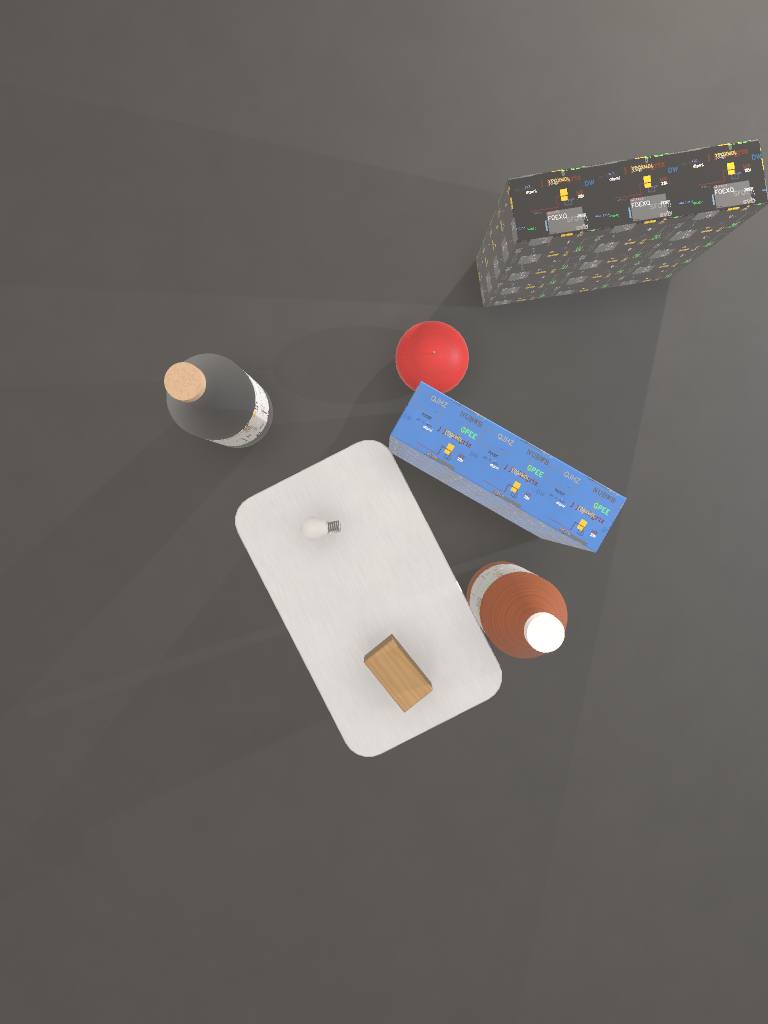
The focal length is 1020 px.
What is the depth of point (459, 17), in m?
1.095
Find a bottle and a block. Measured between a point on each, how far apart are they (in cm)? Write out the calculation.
Bottle: pixel (517, 609), depth ~ 87.1 cm
Block: pixel (398, 673), depth ~ 90.1 cm
Difference in the image plane ~ 11.8 cm
Depth difference = 90.1 - 87.1 = 3.0 cm
Straight-line distance = sqrt(difference in the image plane**2 + depth difference**2) = sqrt(11.8**2 + 3.0**2) = 12.2 cm
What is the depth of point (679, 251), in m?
0.960
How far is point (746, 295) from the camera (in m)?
1.100
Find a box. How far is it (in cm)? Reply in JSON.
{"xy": [616, 221], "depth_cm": 81.9}
